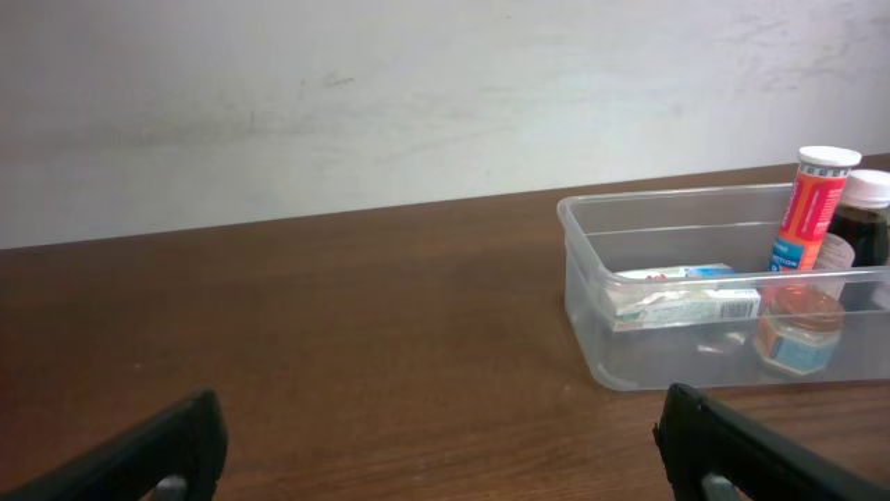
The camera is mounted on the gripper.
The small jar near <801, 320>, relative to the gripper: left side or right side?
Right.
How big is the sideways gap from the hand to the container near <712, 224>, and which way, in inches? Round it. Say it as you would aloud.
Nine inches to the right.
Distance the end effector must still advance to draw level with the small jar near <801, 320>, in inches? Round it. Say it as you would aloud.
Six inches.
